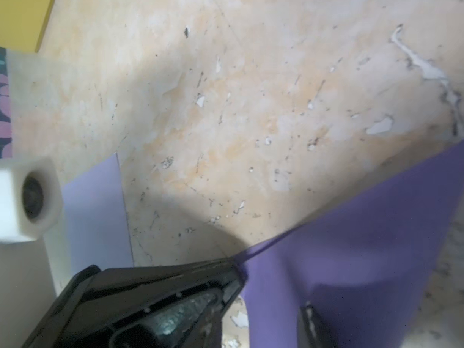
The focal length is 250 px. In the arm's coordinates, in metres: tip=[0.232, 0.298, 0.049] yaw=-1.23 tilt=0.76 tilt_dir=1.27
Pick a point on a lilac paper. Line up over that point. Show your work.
Lilac paper: at (355, 262)
Where the gripper would land: (299, 284)
Error right in the picture ≈ 0.026 m
Error up in the picture ≈ 0.016 m
Picture right, in the arm's axes = (cos(yaw), sin(yaw)) = (cos(-1.23), sin(-1.23)) = (0.334, -0.942)
Picture up, in the arm's axes = (-sin(yaw), cos(yaw)) = (0.942, 0.334)
Move = error right × picture right + error up × picture up = 0.026 × (0.334, -0.942) + 0.016 × (0.942, 0.334) = (0.024, -0.019) m
Goal = tip + move = (0.232, 0.298) + (0.024, -0.019) = (0.256, 0.279) m
Length of the move = √(0.024² + (-0.019)²) = 0.031 m
Lined up before moving (within 0.02 m)? 0.031 ≥ 0.02, so no
